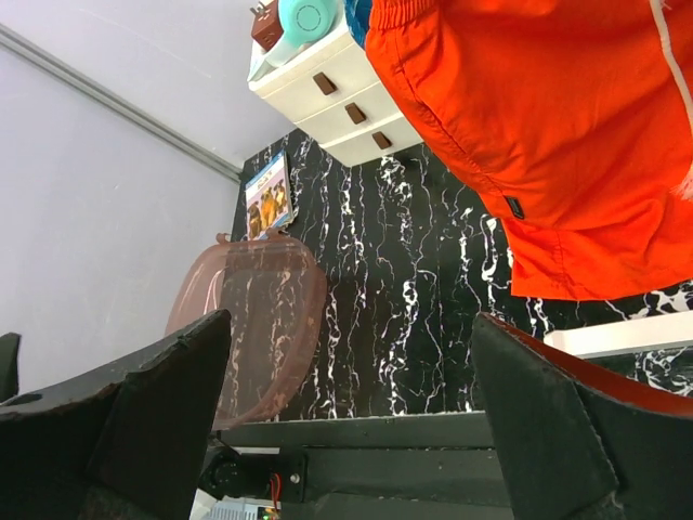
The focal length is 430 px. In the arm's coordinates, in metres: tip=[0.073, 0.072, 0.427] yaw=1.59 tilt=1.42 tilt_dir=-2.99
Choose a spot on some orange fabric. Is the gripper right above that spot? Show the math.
Orange fabric: at (547, 102)
Going straight down, the gripper lands at: (615, 432)
Offset right in the image ≈ 0.057 m, after correcting for the viewing angle (in raw pixels, the point is left of the landing spot)
Offset up in the image ≈ 0.257 m
Image right, in the arm's axes = (cos(yaw), sin(yaw)) = (cos(1.59), sin(1.59)) = (-0.019, 1.000)
Image up, in the arm's axes = (-sin(yaw), cos(yaw)) = (-1.000, -0.019)
Move = offset right × image right + offset up × image up = 0.057 × (-0.019, 1.000) + 0.257 × (-1.000, -0.019) = (-0.258, 0.052) m
New position = tip + move = (0.073, 0.072) + (-0.258, 0.052) = (-0.185, 0.124) m
Distance to move = √((-0.258)² + 0.052²) = 0.263 m
Lined up (within 0.02 m)? 0.263 ≥ 0.02, so no
